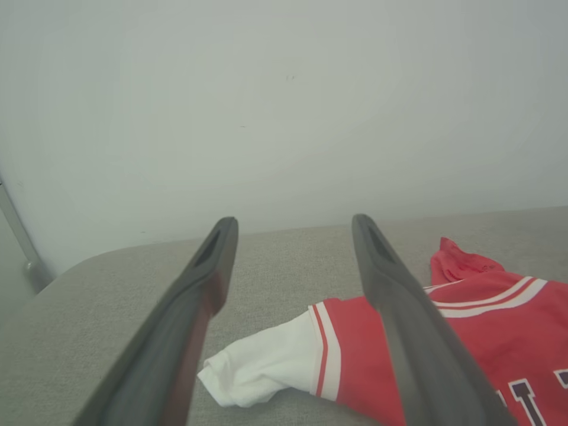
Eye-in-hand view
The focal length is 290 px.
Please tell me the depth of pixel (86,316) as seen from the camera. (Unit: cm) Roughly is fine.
I'd say 36 cm.

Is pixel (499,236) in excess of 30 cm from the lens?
yes

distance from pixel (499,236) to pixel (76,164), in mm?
About 811 mm.

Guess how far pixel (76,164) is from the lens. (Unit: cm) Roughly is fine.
Depth: 64 cm.

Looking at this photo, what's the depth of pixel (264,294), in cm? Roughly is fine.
I'd say 35 cm.

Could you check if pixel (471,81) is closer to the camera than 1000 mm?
yes

